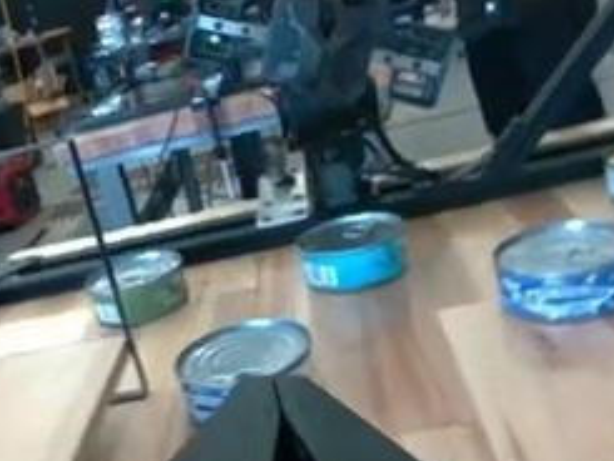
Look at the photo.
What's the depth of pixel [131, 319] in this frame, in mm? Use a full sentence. In this image, the depth of pixel [131, 319] is roughly 653 mm.
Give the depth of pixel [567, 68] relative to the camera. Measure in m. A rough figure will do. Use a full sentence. Looking through the camera, pixel [567, 68] is about 0.74 m away.
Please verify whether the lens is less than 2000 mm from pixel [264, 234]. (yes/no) yes
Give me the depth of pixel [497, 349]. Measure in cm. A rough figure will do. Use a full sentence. In this image, the depth of pixel [497, 349] is roughly 50 cm.
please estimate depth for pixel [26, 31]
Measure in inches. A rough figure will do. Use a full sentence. Looking through the camera, pixel [26, 31] is about 160 in away.
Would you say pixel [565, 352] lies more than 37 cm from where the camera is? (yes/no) yes
